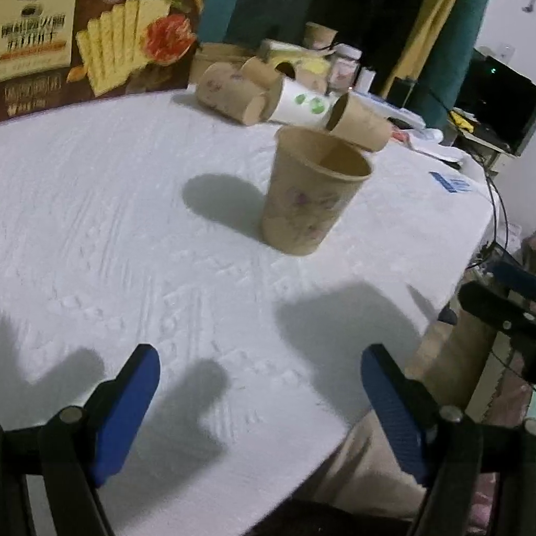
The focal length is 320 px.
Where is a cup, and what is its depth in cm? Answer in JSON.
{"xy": [319, 171], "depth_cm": 19.1}
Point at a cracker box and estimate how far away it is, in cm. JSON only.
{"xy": [83, 18], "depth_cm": 27.5}
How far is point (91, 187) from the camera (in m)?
0.253
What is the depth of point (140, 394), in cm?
8.8
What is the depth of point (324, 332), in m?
0.214
